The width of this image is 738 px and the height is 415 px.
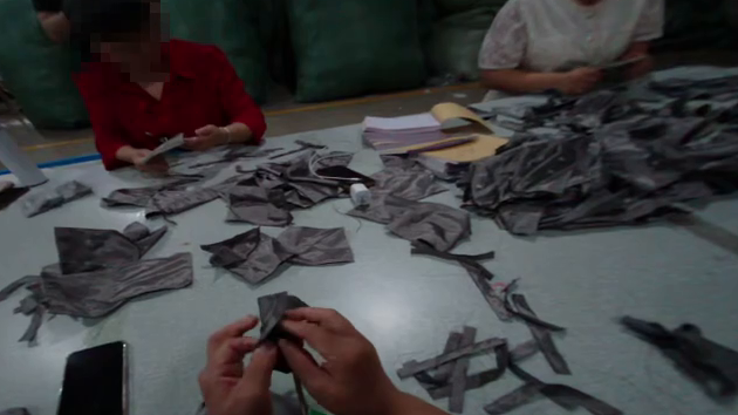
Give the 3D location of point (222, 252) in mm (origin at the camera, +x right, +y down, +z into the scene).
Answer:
(-238, 96, 547)

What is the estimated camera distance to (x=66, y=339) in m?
0.40

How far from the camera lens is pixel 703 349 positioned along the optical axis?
421 millimetres

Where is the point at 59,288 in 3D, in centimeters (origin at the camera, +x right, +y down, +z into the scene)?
(-46.6, 15.7, 44.4)

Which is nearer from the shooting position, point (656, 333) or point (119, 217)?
point (656, 333)

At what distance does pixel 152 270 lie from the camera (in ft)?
1.78

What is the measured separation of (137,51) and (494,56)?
1123 mm

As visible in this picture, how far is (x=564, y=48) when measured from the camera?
136.0cm

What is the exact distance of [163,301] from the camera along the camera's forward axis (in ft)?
1.59

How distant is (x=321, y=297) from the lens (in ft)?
1.65

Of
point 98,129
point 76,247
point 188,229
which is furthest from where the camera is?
point 98,129

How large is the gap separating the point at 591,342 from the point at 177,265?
60.3 centimetres

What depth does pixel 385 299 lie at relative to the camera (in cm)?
50.8

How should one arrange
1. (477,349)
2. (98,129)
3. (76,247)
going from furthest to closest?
(98,129) → (76,247) → (477,349)

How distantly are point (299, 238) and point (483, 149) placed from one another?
56.6cm

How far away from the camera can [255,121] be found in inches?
43.35

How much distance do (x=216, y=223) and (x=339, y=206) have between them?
0.849 ft

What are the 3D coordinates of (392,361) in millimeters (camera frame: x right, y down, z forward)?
(29, 243, 410)

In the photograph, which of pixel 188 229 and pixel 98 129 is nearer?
pixel 188 229

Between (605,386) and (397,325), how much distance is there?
8.72 inches

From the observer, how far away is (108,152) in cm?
94.1

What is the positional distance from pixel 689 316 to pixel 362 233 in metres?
0.44
